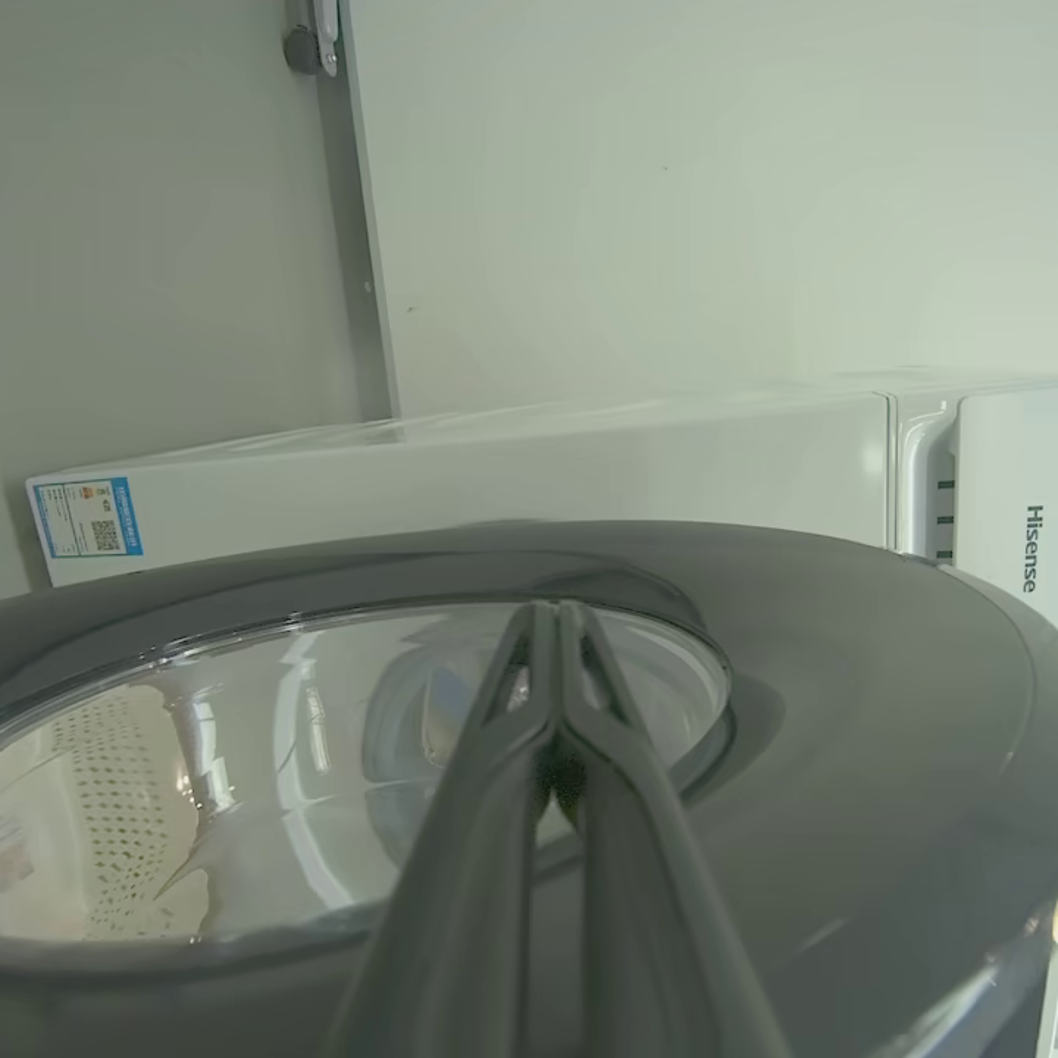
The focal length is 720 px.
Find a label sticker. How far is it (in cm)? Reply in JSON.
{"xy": [85, 509], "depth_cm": 59.4}
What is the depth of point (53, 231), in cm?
67.6
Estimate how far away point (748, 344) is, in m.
0.981
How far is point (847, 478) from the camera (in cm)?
41.1
